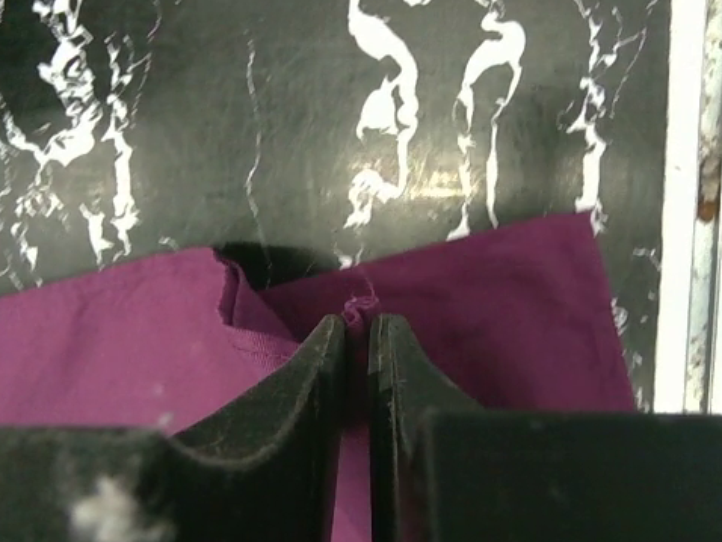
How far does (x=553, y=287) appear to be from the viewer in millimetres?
218

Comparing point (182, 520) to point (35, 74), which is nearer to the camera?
point (182, 520)

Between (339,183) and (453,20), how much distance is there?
0.242 feet

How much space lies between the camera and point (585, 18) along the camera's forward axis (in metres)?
0.20

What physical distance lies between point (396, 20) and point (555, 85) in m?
0.06

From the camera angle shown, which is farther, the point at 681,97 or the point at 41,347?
the point at 41,347

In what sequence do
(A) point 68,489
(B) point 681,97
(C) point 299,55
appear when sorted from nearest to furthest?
1. (A) point 68,489
2. (B) point 681,97
3. (C) point 299,55

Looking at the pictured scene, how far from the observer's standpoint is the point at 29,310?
10.94 inches

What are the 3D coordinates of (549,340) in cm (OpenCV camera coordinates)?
(7.1, 2.6, 22.1)

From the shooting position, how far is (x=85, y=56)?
252mm

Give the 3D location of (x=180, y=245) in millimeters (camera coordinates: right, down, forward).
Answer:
(-76, -11, 255)

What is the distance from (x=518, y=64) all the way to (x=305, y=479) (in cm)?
18.2

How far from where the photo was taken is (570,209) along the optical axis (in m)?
0.21

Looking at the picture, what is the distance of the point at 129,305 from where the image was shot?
266 millimetres

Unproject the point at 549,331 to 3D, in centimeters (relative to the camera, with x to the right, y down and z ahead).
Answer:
(7.1, 2.3, 22.1)

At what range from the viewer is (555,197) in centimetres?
21.3

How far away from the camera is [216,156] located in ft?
0.80

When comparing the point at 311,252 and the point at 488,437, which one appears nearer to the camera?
the point at 488,437

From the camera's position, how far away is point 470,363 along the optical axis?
227mm

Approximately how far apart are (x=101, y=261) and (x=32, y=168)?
0.170 ft

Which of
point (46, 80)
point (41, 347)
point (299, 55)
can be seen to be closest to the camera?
point (299, 55)

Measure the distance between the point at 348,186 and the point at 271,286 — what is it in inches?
2.08

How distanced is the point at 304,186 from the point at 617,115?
11.9cm
